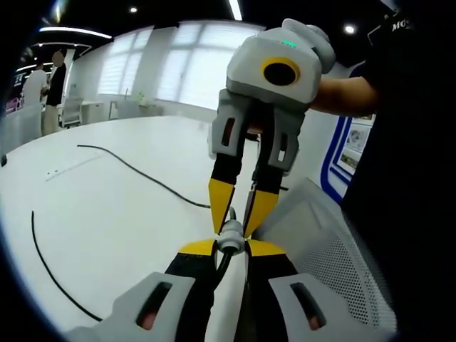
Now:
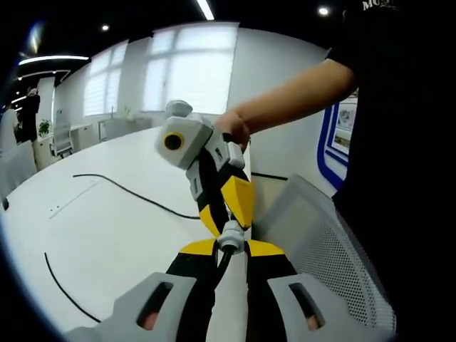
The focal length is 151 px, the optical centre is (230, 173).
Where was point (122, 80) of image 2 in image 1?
[141, 65]
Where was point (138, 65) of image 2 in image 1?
[160, 52]
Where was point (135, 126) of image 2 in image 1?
[147, 111]
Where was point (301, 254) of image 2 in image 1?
[303, 256]
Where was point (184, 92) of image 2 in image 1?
[200, 87]
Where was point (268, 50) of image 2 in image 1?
hidden
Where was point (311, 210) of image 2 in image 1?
[318, 214]
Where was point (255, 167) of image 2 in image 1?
hidden
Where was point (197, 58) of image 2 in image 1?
[219, 55]
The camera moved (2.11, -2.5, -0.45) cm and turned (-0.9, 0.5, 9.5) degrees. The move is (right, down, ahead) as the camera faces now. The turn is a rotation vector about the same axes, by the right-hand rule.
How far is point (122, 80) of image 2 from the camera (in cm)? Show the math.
Match in image 1: (141, 65)
Lens distortion: too large to triangulate
Depth ≈ 222.2 cm
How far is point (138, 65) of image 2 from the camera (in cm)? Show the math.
Match in image 1: (160, 52)
Lens distortion: too large to triangulate
Depth ≈ 208.0 cm
